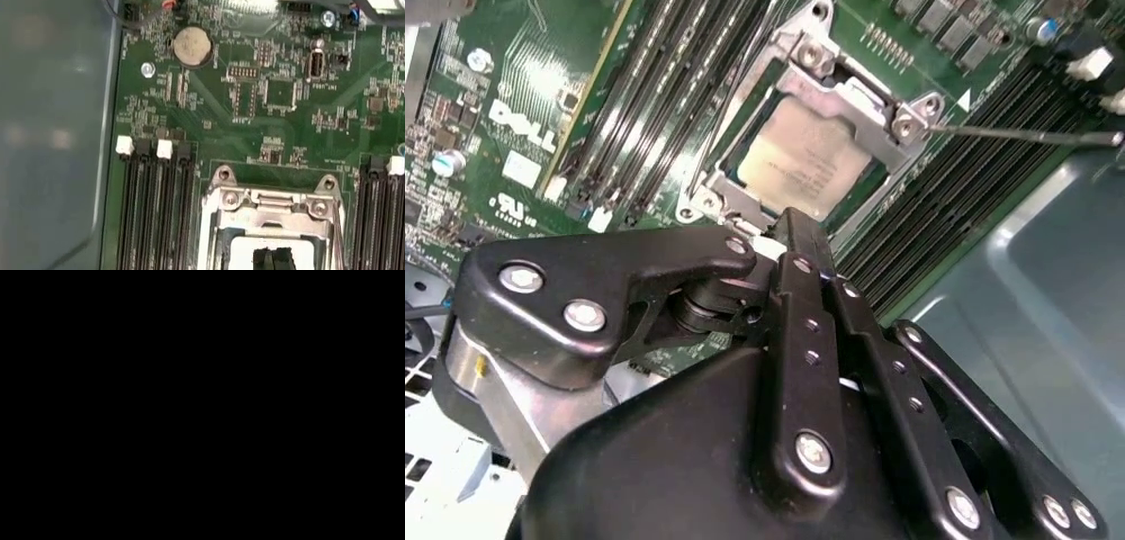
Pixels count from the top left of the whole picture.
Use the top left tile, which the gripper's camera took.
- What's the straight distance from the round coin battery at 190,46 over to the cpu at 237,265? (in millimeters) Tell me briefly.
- Approximately 115 millimetres.
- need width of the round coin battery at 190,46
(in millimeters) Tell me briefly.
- Maybe 23 millimetres.
